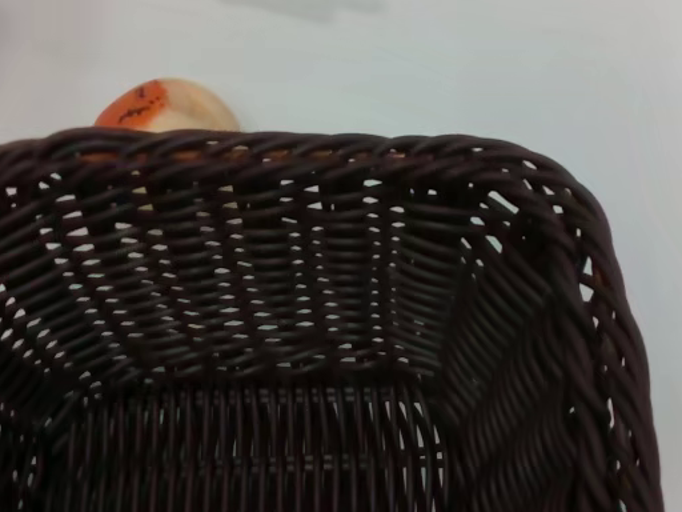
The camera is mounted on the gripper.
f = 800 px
**Question:** The spot at (276,330) and the spot at (277,447): distance?
1) 24 millimeters
2) 34 millimeters
3) 48 millimeters
4) 68 millimeters
**Answer:** 3

**Question:** depth of the spot at (429,438)
1) 86 millimeters
2) 322 millimeters
3) 623 millimeters
4) 166 millimeters
**Answer:** 2

**Question:** Compute the norm of the vector from the spot at (137,442) to the spot at (429,438).
1) 33 millimeters
2) 76 millimeters
3) 50 millimeters
4) 116 millimeters
**Answer:** 4

